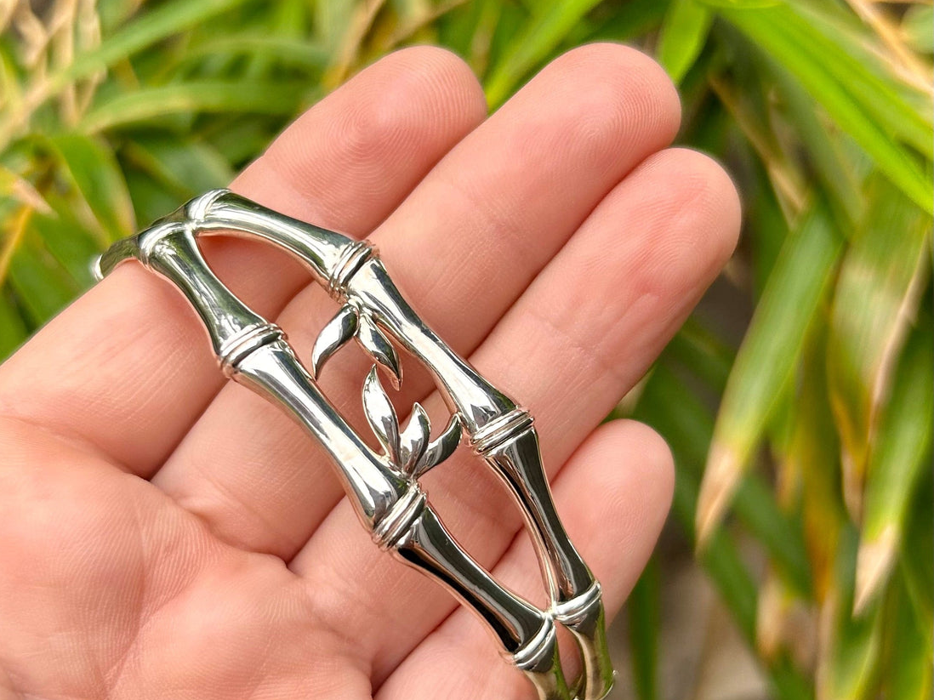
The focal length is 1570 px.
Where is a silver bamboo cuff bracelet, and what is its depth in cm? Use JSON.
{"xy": [401, 446], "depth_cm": 15.0}
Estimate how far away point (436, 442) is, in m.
0.15
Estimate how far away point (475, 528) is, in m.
0.17
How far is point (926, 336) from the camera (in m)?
0.17
